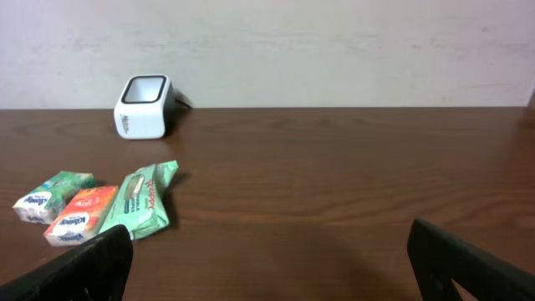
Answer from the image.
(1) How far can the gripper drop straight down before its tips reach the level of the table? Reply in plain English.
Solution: The drop is 15.6 cm.
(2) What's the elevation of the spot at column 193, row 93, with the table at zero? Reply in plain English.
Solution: It's 3.8 cm up.
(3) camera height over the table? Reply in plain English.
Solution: It's 23.5 cm up.
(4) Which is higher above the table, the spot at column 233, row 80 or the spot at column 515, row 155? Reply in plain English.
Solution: The spot at column 233, row 80 is higher.
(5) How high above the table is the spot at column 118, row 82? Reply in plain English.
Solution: It's 6.5 cm up.
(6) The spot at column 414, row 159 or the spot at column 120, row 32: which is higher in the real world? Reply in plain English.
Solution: It's the spot at column 120, row 32.
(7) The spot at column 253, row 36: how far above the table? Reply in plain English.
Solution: Its height is 14.9 cm.
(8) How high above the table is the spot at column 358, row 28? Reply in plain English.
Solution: It's 15.9 cm up.
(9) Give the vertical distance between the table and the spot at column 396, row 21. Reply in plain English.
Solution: Its height is 16.8 cm.
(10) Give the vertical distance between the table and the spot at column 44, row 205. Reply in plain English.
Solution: It's 3.0 cm up.
